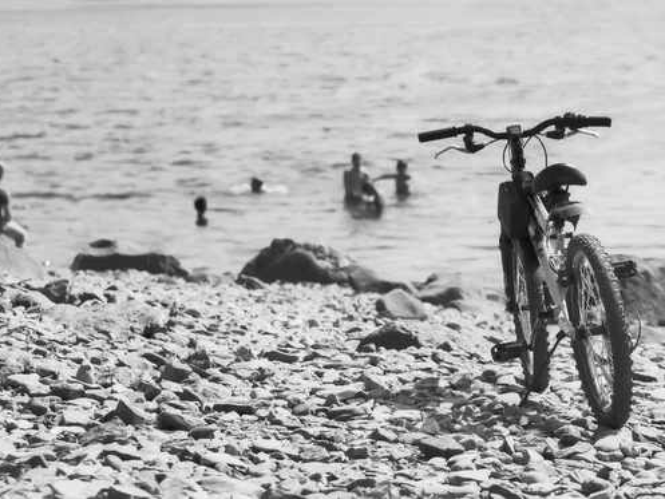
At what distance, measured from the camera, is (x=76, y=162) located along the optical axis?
106 ft

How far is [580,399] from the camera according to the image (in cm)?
687

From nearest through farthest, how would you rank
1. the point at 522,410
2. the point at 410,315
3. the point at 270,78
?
1. the point at 522,410
2. the point at 410,315
3. the point at 270,78

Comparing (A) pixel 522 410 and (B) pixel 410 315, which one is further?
(B) pixel 410 315

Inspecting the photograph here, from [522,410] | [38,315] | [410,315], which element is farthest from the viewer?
[410,315]

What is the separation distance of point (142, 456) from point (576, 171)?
278 centimetres

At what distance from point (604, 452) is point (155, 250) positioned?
10304 mm

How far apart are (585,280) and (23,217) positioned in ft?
65.6

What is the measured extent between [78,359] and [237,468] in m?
2.22

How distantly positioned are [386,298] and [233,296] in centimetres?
179

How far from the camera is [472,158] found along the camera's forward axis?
31907 millimetres

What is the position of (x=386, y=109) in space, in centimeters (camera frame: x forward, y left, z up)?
(4220, -199, 522)

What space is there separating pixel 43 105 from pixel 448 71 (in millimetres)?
19455

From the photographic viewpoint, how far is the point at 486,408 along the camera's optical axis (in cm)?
655

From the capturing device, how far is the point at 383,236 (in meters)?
21.7

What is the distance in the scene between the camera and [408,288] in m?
13.4

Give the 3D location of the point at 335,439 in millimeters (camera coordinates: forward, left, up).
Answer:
(5801, -14, -971)

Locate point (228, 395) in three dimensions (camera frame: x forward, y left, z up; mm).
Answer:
(6611, 608, -850)

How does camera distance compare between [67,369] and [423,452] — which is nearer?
[423,452]

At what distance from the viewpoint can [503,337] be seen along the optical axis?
962 cm

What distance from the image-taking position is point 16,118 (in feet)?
139

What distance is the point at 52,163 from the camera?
32.1m
